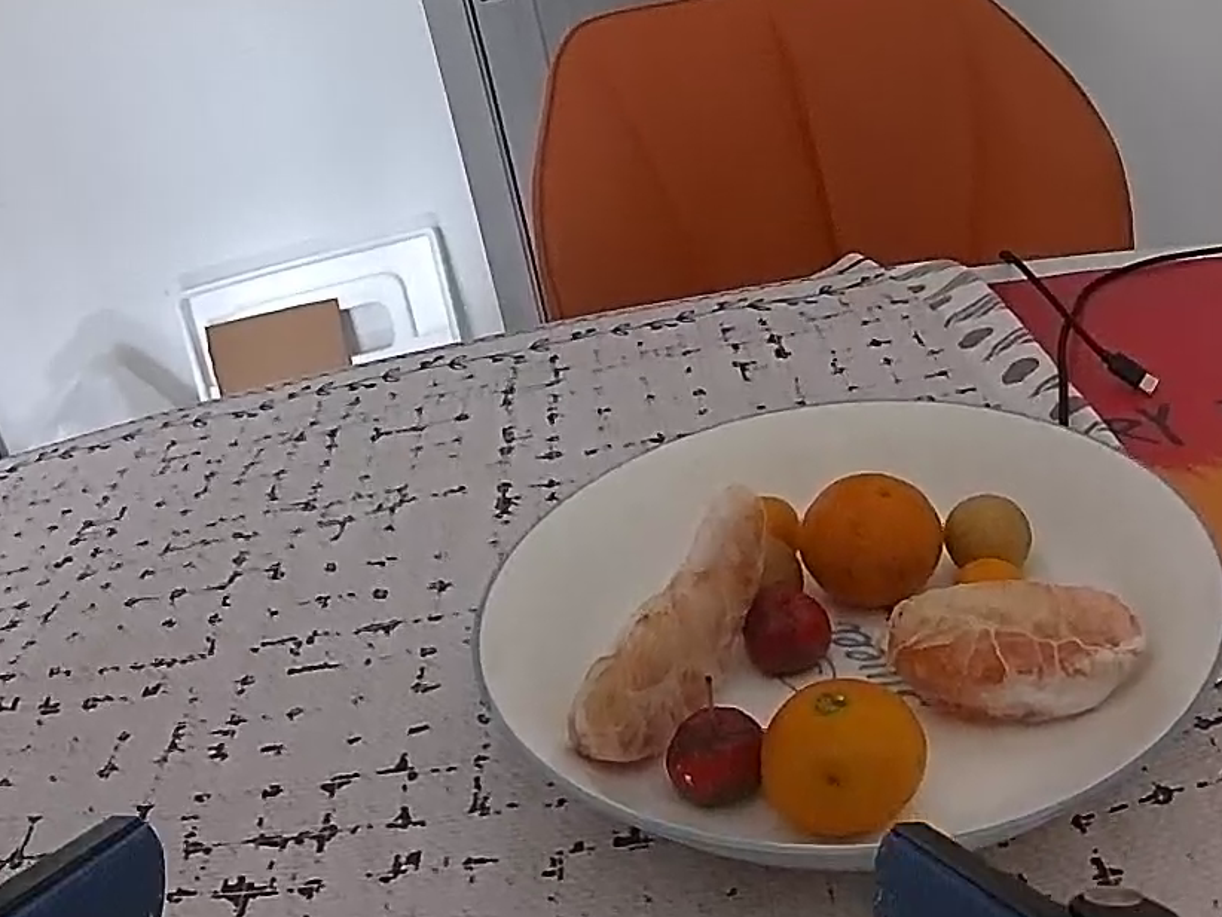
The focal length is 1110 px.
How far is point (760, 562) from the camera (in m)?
0.310
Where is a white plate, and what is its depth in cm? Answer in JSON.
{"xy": [1112, 523], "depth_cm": 29.1}
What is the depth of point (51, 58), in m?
1.631
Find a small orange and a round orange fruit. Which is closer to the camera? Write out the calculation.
Small orange: pixel (848, 745), depth ≈ 23.7 cm
Round orange fruit: pixel (871, 537), depth ≈ 30.7 cm
Depths: 23.7 < 30.7
Closer to the camera: small orange
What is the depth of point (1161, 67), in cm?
103.7
